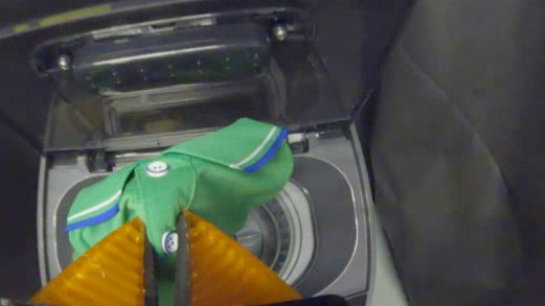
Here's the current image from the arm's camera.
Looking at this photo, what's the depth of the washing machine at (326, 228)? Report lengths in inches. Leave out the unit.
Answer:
14.0
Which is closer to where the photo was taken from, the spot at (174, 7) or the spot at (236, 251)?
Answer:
spot at (236, 251)
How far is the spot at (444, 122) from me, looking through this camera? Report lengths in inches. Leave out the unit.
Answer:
24.7
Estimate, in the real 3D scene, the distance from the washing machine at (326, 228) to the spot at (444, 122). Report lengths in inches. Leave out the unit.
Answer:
16.8
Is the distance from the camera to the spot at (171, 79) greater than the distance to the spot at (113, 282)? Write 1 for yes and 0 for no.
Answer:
1
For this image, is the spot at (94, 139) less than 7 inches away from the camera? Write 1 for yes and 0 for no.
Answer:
0
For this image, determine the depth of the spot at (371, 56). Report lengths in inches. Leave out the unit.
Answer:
10.7
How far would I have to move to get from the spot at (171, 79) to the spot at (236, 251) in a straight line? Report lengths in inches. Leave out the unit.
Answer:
6.5
